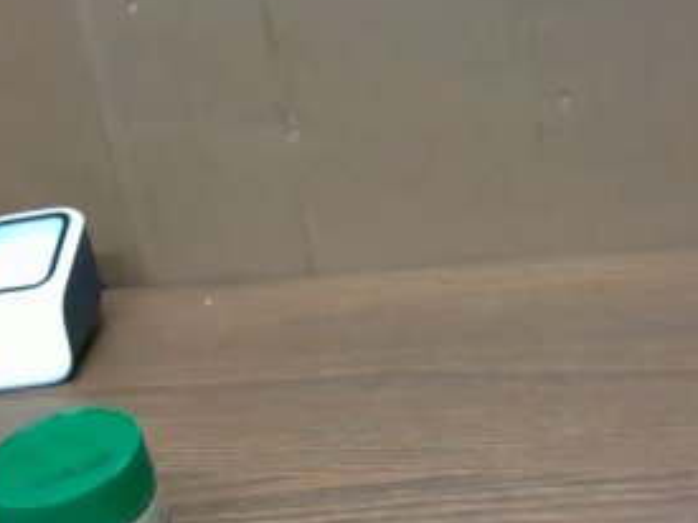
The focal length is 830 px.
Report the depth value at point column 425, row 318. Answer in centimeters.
56.2

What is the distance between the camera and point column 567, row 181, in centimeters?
60.2

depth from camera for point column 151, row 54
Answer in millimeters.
615

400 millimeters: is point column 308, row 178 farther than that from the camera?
Yes

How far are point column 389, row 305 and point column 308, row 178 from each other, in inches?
4.7

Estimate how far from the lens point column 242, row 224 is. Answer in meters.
0.657

